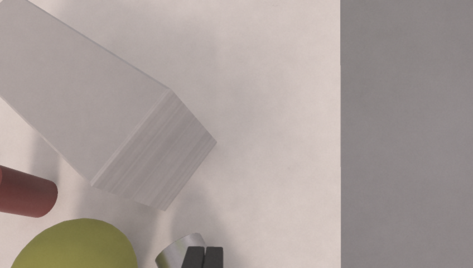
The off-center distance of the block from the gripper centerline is 0.051 m to the left.
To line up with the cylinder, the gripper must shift left.
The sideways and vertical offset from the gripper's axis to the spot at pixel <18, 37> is 0.113 m to the left and 0.077 m up.
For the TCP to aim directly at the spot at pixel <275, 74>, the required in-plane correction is 0.035 m to the right and 0.053 m up.
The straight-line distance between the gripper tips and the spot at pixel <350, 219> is 0.078 m.
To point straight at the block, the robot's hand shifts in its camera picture up.
